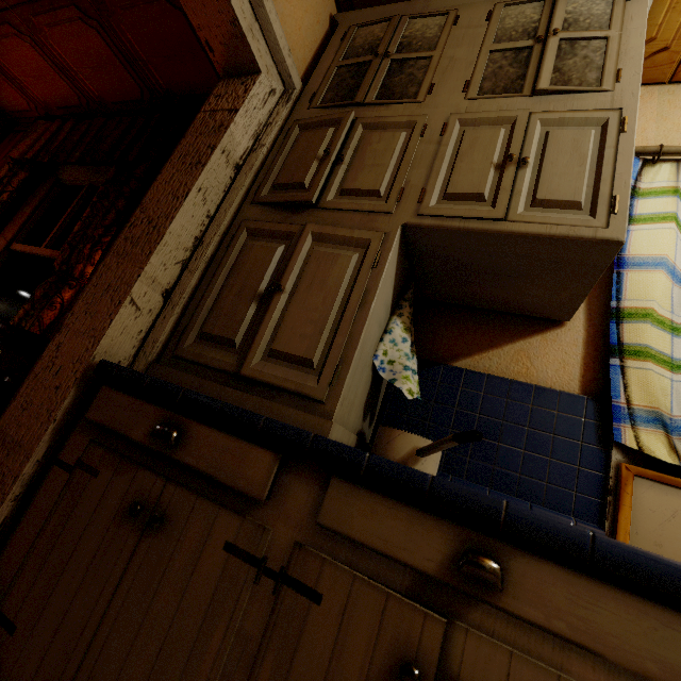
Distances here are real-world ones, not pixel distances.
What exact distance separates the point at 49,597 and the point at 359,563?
75 centimetres

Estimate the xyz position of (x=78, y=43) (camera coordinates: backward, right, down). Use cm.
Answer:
(-258, -198, -225)

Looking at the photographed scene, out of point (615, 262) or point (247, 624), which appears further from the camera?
point (615, 262)

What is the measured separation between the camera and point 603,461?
1.12m

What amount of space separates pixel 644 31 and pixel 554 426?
1.40 metres

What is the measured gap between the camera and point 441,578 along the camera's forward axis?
23.5 inches

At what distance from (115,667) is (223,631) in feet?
0.83

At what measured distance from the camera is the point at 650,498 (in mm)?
1028

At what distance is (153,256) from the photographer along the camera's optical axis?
45.6 inches

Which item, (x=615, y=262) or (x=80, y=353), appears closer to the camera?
(x=80, y=353)

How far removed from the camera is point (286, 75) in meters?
1.54

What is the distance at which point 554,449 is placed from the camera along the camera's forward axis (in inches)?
45.9

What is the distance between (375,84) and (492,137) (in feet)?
2.05

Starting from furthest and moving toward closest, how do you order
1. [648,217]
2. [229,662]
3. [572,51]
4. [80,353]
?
[648,217]
[572,51]
[80,353]
[229,662]

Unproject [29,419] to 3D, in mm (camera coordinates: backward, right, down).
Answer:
(-1009, -922, 235)

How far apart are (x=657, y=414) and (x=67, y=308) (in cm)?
289

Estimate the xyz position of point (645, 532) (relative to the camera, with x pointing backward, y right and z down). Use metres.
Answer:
(-1.00, 0.90, 0.57)

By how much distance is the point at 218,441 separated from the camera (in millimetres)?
805

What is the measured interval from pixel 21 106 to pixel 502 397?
5.21 meters

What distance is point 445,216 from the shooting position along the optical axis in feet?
3.58

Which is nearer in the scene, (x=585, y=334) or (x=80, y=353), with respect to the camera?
(x=80, y=353)

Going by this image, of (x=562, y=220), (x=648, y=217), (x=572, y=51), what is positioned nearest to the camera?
(x=562, y=220)

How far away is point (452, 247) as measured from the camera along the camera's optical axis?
45.4 inches
